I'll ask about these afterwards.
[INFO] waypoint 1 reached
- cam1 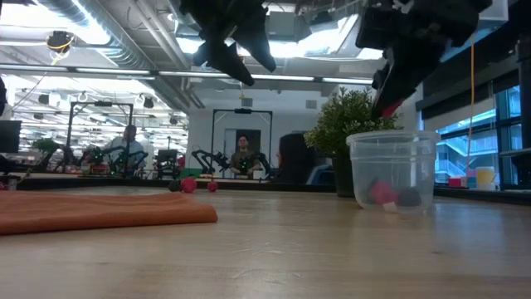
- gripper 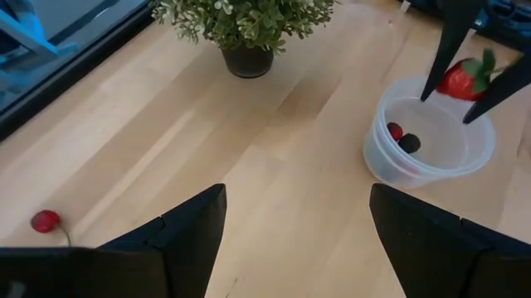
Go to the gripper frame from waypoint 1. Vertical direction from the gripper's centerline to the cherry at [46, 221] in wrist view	Down
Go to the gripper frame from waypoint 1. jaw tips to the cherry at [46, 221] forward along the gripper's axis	4.7 in
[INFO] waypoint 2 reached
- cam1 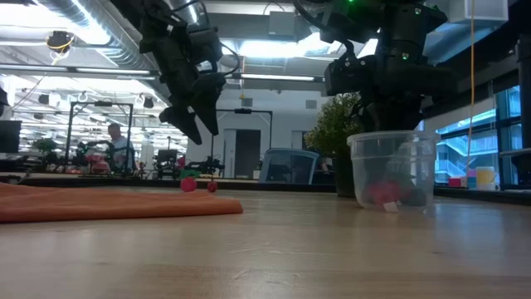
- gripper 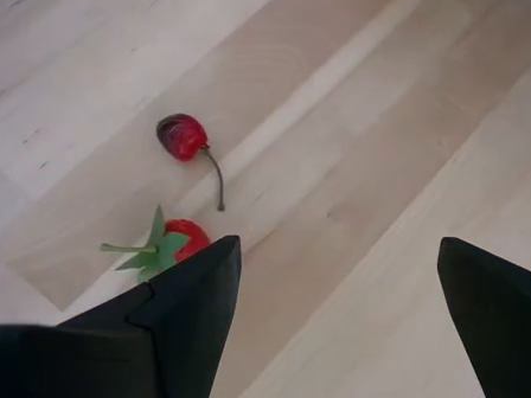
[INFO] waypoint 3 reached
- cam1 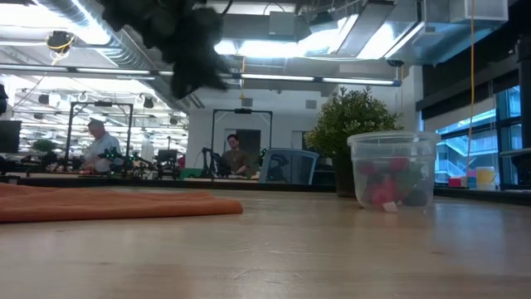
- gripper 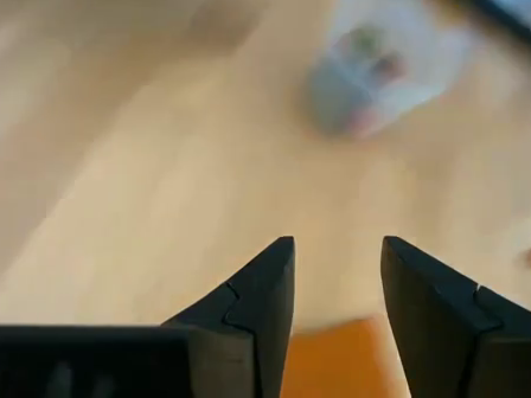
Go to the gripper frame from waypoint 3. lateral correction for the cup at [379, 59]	Right
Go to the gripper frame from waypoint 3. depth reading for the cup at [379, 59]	13.2 in
